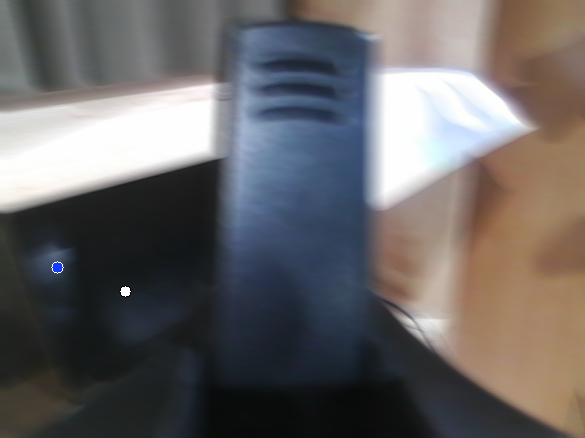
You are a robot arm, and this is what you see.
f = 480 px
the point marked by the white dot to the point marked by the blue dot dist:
8.5 cm.
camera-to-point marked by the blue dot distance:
53.6 cm.
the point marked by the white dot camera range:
58.6 cm.
